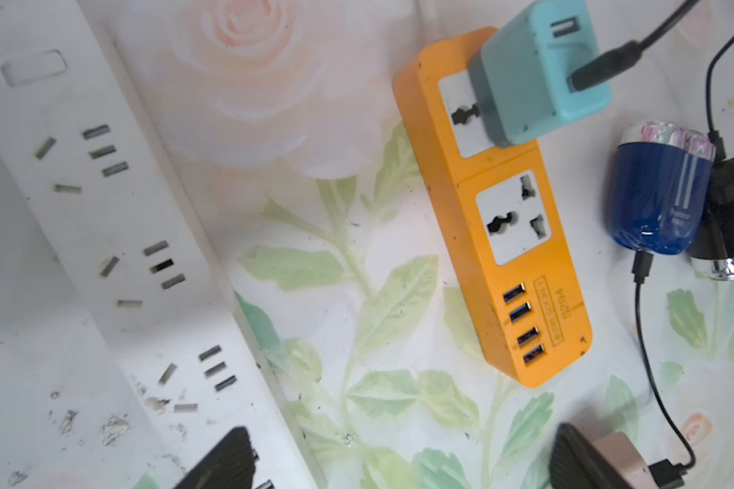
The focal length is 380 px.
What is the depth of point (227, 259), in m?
0.17
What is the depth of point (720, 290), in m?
0.28
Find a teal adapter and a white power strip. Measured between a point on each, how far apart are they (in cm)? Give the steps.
Teal adapter: at (522, 67), depth ≈ 14.1 cm
White power strip: at (44, 79), depth ≈ 12.5 cm
Gap across the image ≈ 16.2 cm
Depth gap = 14.1 − 12.5 = 1.6 cm
Distance = √(gap across the image² + depth gap²) = √(16.2² + 1.6²) = 16.3 cm
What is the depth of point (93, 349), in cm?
15.4
